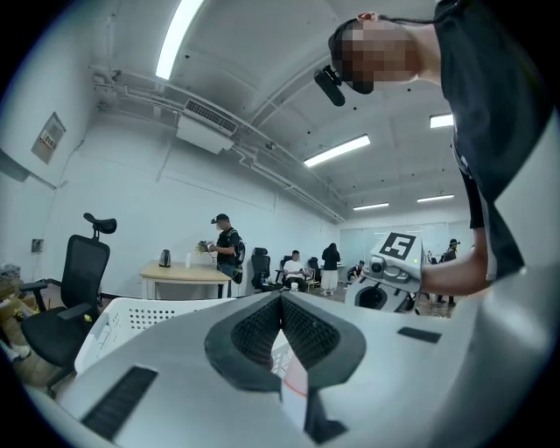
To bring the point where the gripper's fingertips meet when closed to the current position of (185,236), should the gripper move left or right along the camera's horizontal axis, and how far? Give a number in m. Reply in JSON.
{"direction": "left", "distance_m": 1.629}

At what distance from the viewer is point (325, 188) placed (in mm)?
4643

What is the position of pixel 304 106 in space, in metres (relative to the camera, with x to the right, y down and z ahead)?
(0.461, -2.164, 1.907)

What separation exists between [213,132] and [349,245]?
582.1 cm

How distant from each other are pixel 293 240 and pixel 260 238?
3.808 ft

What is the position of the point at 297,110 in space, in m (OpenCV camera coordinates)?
(0.328, -2.148, 2.014)

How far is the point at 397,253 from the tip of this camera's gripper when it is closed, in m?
0.191

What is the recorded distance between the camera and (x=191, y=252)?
206.3cm

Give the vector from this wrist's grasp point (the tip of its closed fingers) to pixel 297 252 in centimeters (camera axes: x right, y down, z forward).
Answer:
(46.8, 64.7, 325.6)

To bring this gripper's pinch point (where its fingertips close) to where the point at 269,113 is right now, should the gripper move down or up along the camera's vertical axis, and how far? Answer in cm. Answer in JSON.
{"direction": "up", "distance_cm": 208.1}

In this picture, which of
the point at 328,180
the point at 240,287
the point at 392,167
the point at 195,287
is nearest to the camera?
the point at 195,287

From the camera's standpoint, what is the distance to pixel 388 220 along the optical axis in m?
4.390

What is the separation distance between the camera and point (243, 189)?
113.78 inches

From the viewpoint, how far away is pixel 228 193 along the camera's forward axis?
2.636m

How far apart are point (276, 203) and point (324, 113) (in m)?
2.357

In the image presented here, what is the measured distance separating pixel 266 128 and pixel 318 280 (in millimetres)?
4502

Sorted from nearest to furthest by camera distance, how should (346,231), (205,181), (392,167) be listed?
(205,181) → (392,167) → (346,231)

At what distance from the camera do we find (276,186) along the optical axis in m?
3.610

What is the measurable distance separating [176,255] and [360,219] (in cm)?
626.3

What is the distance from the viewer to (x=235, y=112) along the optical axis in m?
1.909

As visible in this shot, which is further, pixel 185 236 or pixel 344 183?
pixel 344 183

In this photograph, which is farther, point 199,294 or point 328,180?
point 328,180

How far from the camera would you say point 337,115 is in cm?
197.6

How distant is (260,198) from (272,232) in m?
0.909

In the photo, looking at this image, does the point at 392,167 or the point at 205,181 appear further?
the point at 392,167

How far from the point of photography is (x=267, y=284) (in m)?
2.683

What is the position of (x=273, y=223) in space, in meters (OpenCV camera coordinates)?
(-0.157, -0.047, 3.405)
